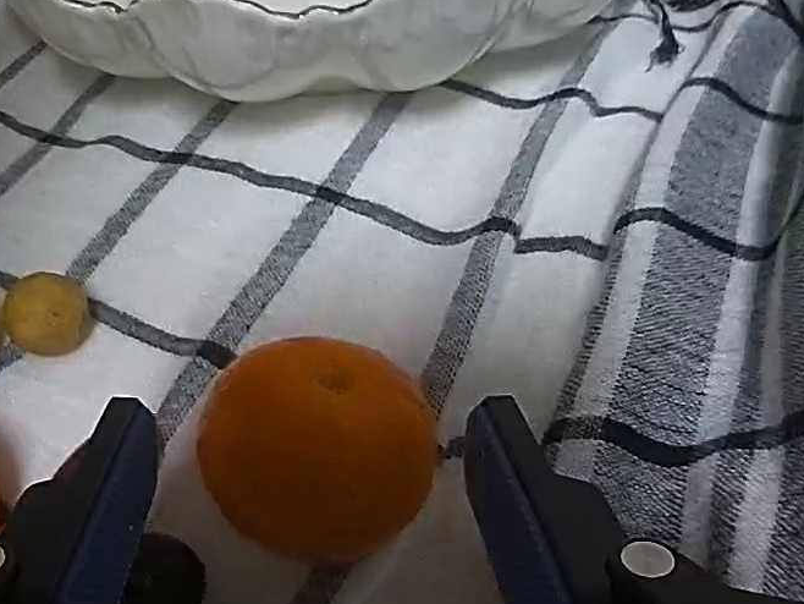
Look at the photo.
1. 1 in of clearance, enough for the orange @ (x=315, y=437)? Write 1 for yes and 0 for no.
0
